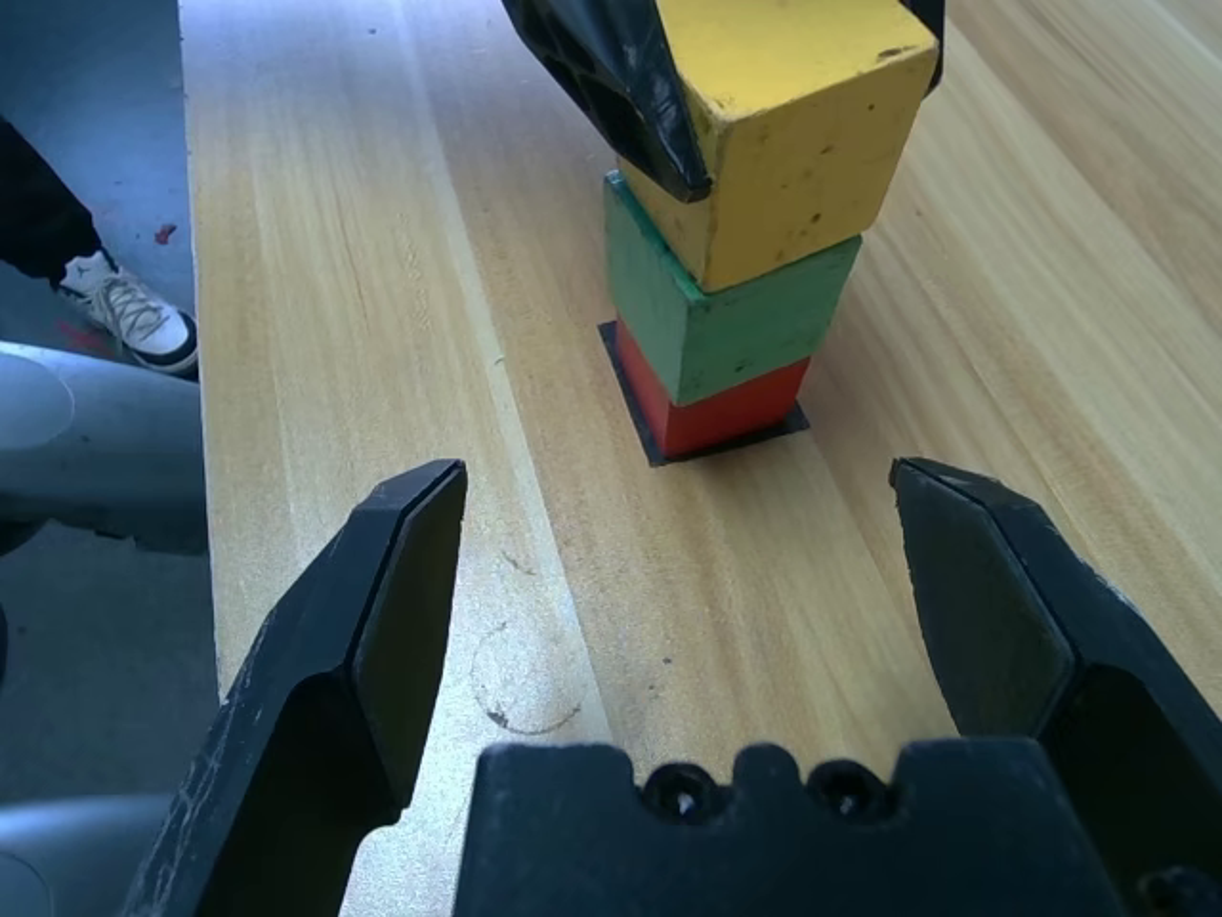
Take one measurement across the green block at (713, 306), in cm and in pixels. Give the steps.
True size: about 5.7 cm
Edge pixels: (607, 278), (823, 336)
Size in the image = sqrt((823 - 607)^2 + (336 - 278)^2) = 224 px
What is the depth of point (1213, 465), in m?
0.209
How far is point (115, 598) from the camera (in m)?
0.922
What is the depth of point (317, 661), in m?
0.085
